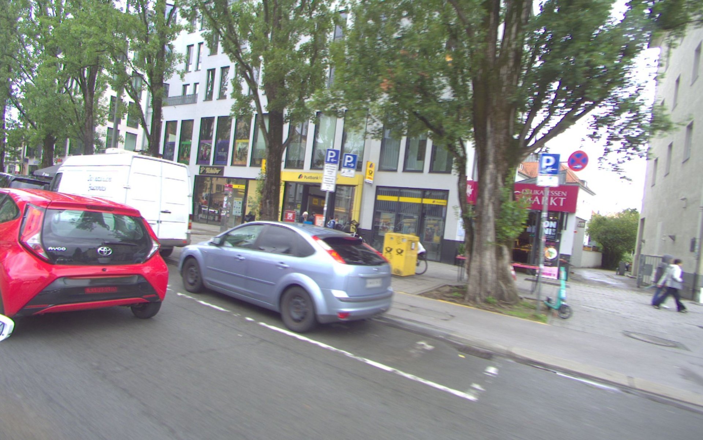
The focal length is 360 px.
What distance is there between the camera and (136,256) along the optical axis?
4082mm

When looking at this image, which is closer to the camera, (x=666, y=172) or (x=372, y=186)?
(x=372, y=186)

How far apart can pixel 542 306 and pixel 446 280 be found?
3.37m

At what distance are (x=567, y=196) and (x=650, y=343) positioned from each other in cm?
1157

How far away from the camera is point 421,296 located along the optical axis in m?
8.70

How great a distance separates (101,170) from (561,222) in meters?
18.0

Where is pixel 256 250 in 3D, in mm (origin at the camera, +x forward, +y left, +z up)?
(5583, 1500, -304)

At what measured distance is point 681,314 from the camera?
10.8 metres

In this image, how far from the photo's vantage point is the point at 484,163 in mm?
8841

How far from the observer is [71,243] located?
11.8 feet

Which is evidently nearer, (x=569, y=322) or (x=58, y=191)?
(x=569, y=322)

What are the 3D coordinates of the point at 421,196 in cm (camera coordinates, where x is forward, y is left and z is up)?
(2051, -390, 183)

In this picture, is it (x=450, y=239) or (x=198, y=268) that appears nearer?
(x=198, y=268)

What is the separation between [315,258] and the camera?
16.4 feet

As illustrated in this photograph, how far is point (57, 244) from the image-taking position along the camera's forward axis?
353cm

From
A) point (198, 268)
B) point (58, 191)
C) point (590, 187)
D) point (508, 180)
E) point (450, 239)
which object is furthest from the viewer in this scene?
point (590, 187)

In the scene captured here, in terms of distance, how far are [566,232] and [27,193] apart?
70.4 ft

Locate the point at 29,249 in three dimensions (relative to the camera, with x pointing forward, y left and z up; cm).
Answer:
(342, 306, -17)

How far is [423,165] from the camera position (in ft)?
67.5

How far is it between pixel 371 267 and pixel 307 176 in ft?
59.2

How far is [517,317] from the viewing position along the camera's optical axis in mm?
7456

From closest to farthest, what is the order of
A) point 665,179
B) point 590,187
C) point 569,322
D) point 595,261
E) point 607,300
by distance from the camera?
1. point 569,322
2. point 607,300
3. point 665,179
4. point 595,261
5. point 590,187

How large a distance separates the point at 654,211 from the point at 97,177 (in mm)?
30482
